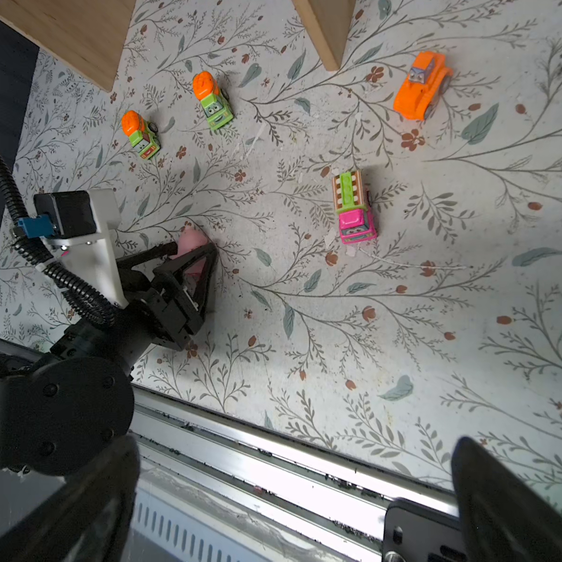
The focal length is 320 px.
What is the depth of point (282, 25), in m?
0.353
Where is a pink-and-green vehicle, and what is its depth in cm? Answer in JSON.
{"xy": [351, 194], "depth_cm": 25.0}
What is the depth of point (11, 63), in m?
0.663
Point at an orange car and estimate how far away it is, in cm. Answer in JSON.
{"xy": [426, 83], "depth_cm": 24.5}
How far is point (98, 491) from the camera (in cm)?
7.4
